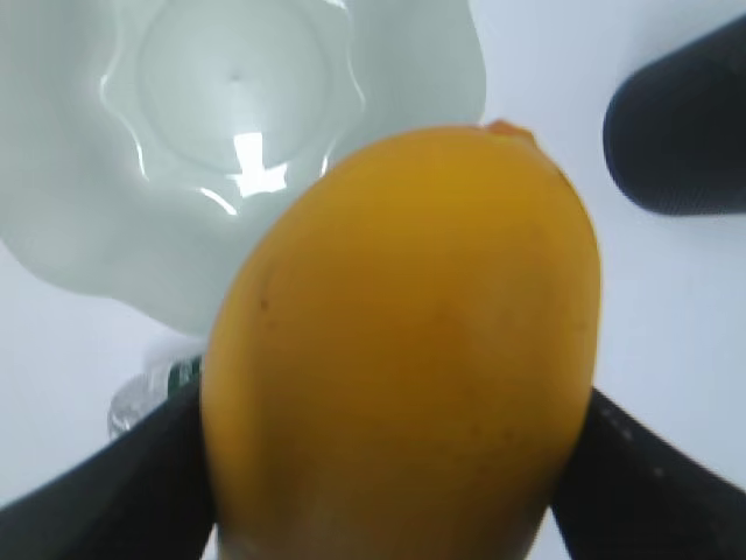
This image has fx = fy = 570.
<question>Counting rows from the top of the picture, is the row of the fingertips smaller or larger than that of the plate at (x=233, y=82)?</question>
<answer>larger</answer>
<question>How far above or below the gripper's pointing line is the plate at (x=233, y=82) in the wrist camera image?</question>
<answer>5.6 cm up</answer>
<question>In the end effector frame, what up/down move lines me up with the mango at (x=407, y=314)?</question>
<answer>4.1 cm up</answer>
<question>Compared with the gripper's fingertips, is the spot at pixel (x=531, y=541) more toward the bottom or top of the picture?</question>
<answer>bottom</answer>
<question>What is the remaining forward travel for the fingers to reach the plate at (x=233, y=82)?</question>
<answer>18.3 cm</answer>
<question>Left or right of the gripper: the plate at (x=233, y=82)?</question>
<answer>left</answer>
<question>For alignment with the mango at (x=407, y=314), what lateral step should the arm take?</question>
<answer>0.2 cm right</answer>
